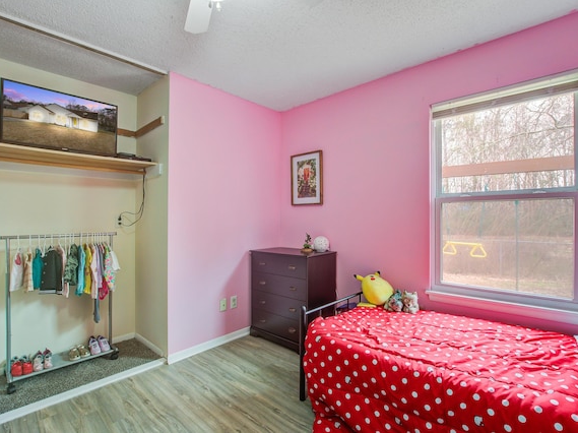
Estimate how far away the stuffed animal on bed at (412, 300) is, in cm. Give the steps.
Opposite edges: (411, 292), (411, 313)
Real span ≈ 17.2 cm
Span in pixels = 313 − 292 = 21 px
Focal length ≈ 290 px
Distance from the camera = focal length × real span ÷ span in pixels = 290 × 17.2 ÷ 21 = 237.5 cm
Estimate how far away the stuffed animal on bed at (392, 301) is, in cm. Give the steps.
Opposite edges: (396, 289), (396, 312)
Real span ≈ 17.8 cm
Span in pixels = 312 − 289 = 23 px
Distance from the camera = focal length × real span ÷ span in pixels = 290 × 17.8 ÷ 23 = 224.4 cm
